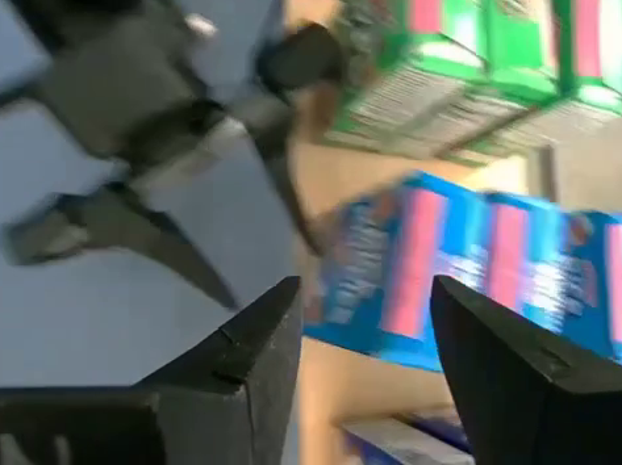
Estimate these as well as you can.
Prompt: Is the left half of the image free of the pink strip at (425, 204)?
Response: Yes

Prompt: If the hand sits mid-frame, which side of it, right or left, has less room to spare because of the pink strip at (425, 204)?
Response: Right

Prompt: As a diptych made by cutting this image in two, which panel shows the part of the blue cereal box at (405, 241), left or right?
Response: Right

